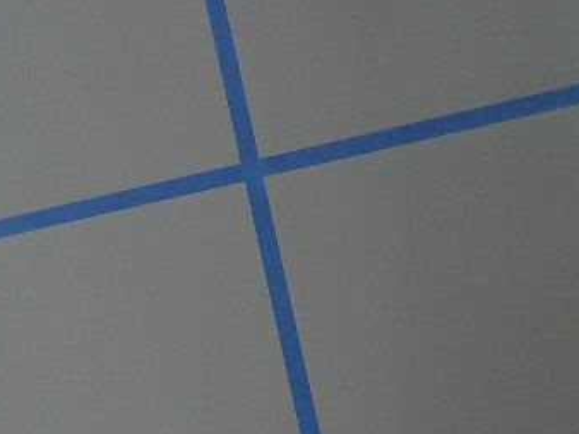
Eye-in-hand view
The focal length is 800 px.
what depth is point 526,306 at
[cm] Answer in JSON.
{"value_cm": 41.5}
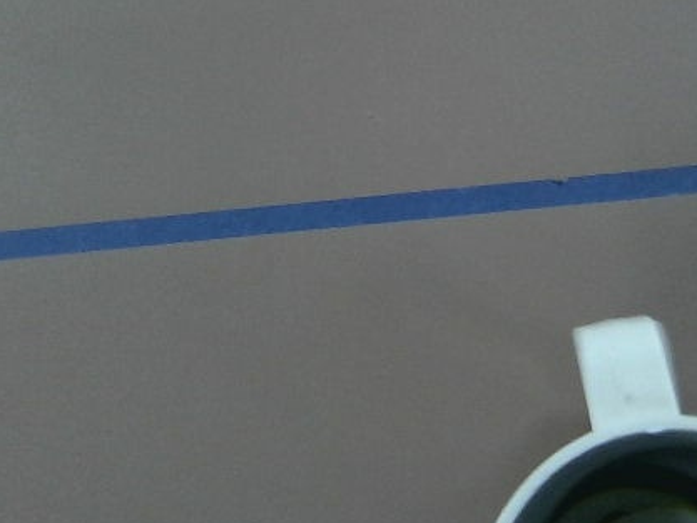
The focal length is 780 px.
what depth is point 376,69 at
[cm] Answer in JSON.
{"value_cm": 27.7}
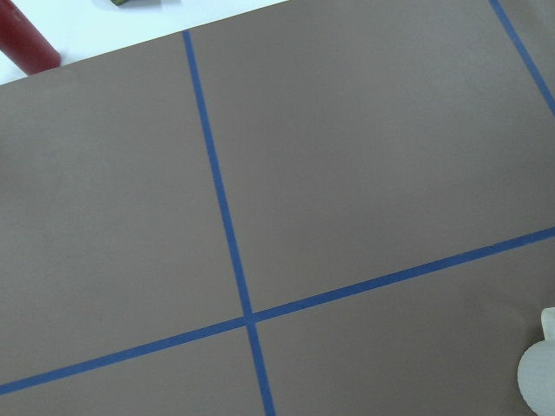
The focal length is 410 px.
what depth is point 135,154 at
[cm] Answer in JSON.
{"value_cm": 50.7}
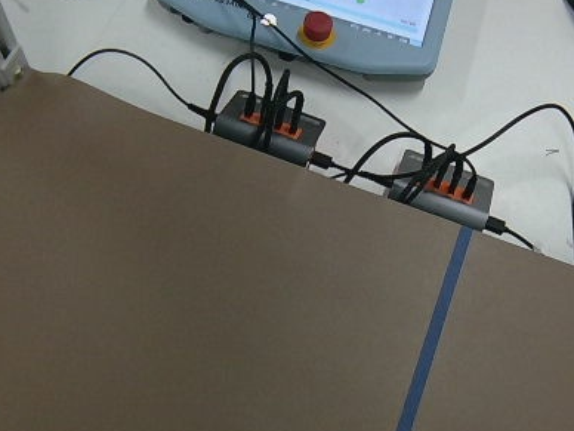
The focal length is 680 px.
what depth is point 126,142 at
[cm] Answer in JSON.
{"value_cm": 54.3}
